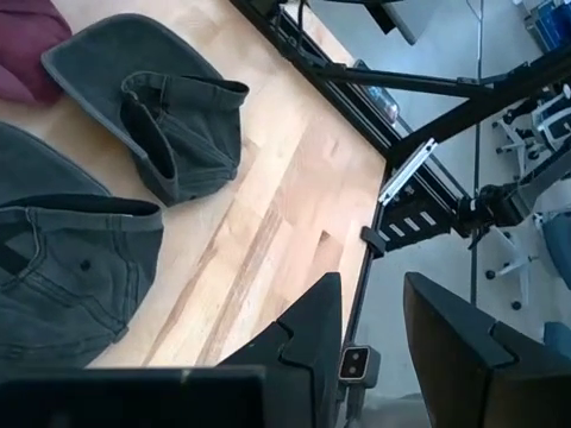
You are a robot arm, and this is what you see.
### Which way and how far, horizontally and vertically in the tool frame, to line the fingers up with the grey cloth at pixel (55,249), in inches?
The sideways and vertical offset from the gripper's axis to the grey cloth at pixel (55,249) is 9.8 in to the left and 3.2 in down.

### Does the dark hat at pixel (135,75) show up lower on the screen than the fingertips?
No.

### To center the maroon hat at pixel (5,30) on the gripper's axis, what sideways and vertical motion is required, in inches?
It's 12.1 in to the left and 3.8 in up.

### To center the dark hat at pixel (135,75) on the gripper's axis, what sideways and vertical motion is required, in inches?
The alignment correction needed for the dark hat at pixel (135,75) in the gripper's own frame is 9.1 in to the left and 2.3 in up.

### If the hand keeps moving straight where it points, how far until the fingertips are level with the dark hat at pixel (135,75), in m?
Approx. 0.349 m.

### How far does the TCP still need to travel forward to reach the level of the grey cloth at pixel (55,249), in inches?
7.8 in ahead.

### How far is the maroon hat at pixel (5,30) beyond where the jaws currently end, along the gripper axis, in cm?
About 28.2 cm.

